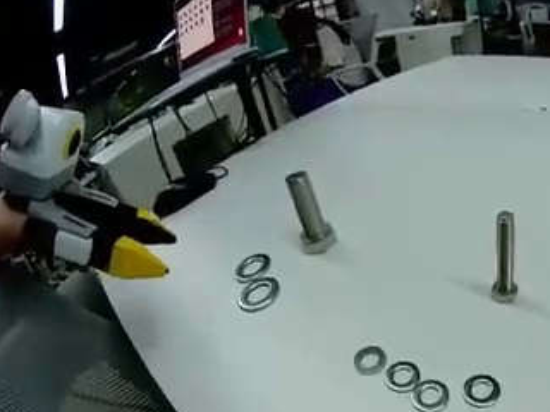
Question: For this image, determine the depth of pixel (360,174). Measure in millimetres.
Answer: Approx. 418mm.

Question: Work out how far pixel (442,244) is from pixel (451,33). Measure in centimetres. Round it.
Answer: Approx. 398cm.

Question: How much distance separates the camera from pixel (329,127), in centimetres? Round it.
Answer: Approx. 64cm.

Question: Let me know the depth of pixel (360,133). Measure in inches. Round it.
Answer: Approx. 22in.

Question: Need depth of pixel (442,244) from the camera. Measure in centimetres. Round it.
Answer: Approx. 25cm.

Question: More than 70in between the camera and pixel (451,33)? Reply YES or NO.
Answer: YES.

